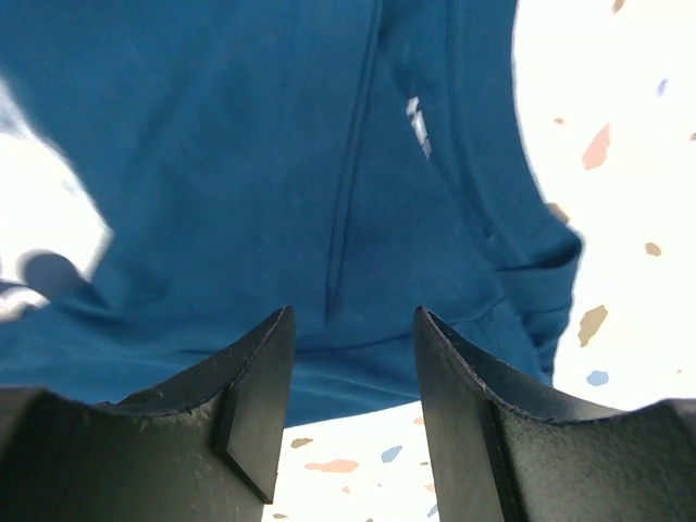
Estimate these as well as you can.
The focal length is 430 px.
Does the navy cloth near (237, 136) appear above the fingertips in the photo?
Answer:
yes
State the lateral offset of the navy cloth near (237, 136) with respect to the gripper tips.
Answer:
left: 4.4 centimetres
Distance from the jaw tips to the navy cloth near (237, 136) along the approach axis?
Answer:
approx. 6.2 centimetres
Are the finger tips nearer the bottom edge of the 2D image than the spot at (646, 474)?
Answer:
no
